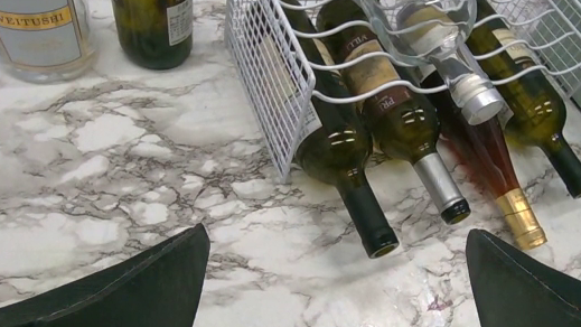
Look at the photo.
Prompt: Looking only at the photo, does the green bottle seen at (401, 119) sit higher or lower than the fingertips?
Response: higher

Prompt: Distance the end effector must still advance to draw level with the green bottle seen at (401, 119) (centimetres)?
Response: 24.8

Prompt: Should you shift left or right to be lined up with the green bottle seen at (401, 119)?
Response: right

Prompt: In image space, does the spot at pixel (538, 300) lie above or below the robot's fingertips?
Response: below

